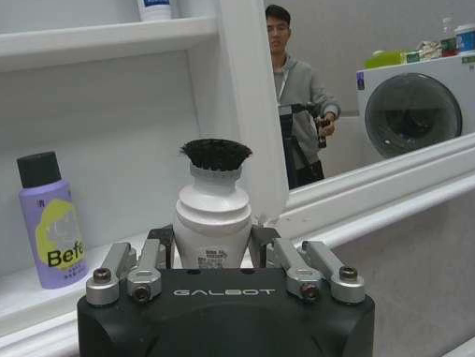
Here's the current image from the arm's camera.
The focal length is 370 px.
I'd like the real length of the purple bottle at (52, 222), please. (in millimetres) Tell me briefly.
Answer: Maybe 121 mm.
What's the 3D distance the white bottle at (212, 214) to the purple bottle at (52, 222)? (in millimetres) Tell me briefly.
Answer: About 201 mm apart.
